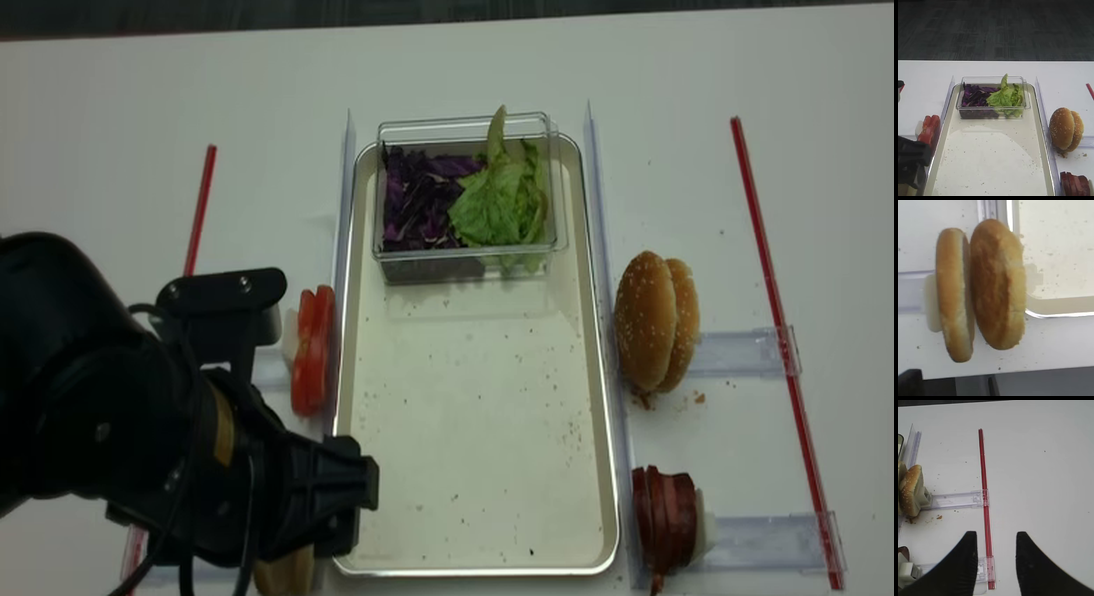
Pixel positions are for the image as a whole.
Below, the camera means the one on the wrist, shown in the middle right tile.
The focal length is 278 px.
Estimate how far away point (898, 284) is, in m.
0.232
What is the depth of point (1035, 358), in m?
0.266
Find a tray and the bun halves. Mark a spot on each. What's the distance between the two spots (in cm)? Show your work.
Tray: pixel (1088, 305), depth ≈ 23.6 cm
Bun halves: pixel (983, 291), depth ≈ 19.8 cm
Offset in the image plane ≈ 8.5 cm
Depth offset = 23.6 - 19.8 = 3.8 cm
Distance = √(offset in the image plane² + depth offset²) = √(8.5² + 3.8²) = 9.3 cm
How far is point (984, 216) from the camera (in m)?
0.223
